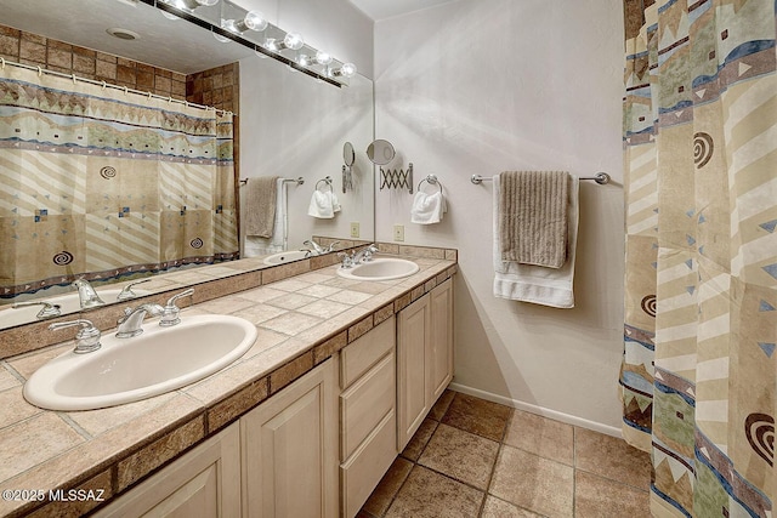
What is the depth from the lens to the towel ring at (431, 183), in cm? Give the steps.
Edge pixels: (416, 187), (443, 187)
Actual size parallel to the image plane ≈ 16.3 cm
Apparent size = 443 - 416 = 27 px
Focal length ≈ 350 px
Depth = focal length · actual size / apparent size = 350 · 16.3 / 27 = 211.3 cm
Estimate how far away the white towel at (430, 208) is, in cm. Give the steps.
Edge pixels: (411, 208), (446, 208)
Actual size parallel to the image plane ≈ 20.9 cm
Apparent size = 446 - 411 = 35 px
Depth = focal length · actual size / apparent size = 350 · 20.9 / 35 = 209.0 cm
